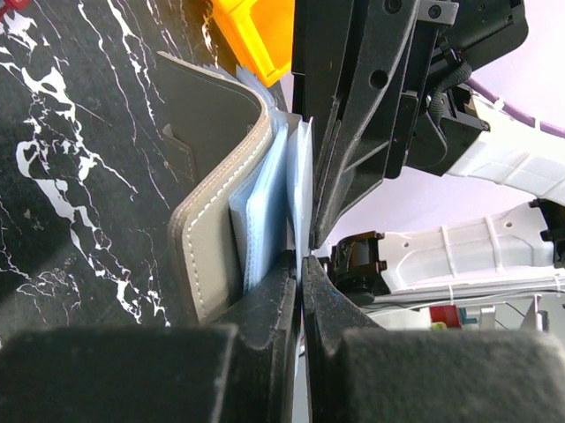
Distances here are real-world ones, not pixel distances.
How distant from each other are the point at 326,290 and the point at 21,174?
19.2cm

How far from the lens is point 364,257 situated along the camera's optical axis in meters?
0.498

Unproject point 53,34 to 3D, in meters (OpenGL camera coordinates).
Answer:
(-0.142, 0.110, -0.245)

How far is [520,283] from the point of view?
0.769 metres

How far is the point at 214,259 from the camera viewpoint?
9.0 cm

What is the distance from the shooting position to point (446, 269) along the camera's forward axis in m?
0.458

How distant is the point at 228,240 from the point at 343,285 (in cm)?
42.1

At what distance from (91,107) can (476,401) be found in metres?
0.289

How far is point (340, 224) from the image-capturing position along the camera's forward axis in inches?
32.72

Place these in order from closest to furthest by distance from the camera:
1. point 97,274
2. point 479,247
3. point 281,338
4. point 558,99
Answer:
point 281,338 < point 97,274 < point 479,247 < point 558,99

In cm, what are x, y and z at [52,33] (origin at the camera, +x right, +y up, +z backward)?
(-14.2, 11.0, -24.4)

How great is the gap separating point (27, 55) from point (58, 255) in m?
0.116

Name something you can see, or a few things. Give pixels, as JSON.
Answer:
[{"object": "thin pale leaf", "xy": [299, 167]}]

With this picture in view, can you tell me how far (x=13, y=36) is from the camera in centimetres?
21.9

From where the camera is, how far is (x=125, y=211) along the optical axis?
28.0 cm

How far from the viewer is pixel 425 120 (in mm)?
271

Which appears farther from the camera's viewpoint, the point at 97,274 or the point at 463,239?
the point at 463,239

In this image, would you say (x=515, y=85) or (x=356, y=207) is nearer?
(x=515, y=85)
